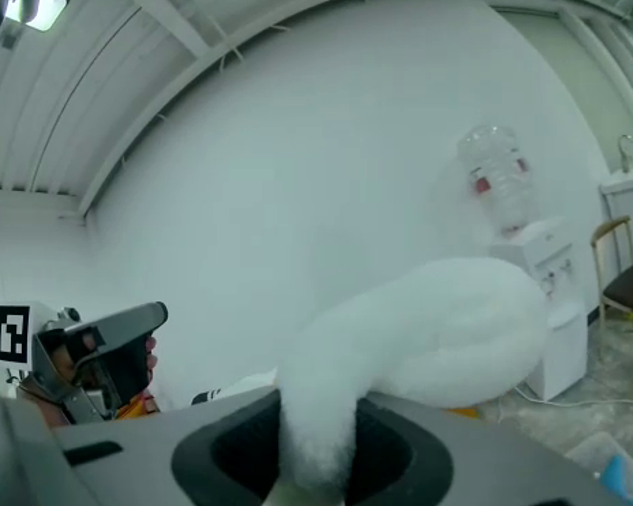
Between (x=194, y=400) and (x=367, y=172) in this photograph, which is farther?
(x=194, y=400)

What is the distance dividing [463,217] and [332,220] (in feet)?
2.105

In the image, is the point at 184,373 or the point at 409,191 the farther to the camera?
the point at 184,373

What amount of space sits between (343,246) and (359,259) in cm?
10.3

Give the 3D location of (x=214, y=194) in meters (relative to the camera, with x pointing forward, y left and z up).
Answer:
(1.178, 0.609, 0.368)

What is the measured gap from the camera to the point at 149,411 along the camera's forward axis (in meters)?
1.079

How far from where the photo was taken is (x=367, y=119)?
0.998 m

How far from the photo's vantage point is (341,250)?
1006 millimetres

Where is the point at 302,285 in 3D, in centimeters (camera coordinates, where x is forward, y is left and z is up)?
(104.2, 7.4, -16.7)

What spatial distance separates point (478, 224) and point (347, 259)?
2.218 feet

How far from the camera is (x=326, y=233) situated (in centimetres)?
102.5

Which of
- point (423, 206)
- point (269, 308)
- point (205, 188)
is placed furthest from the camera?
point (205, 188)

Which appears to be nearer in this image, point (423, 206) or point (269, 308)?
point (423, 206)

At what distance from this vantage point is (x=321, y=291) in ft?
3.348

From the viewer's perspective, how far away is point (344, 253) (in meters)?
1.004

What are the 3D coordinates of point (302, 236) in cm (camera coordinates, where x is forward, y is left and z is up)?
(105.1, 7.2, 8.4)

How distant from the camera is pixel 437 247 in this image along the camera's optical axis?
90.9 cm

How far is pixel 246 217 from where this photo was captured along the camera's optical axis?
1.124m

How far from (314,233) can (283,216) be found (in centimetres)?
19.5

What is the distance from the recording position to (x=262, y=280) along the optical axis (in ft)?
3.578

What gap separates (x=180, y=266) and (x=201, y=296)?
0.850 feet

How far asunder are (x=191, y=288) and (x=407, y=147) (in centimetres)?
147.9

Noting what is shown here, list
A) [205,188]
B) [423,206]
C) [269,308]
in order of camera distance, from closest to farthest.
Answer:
[423,206]
[269,308]
[205,188]
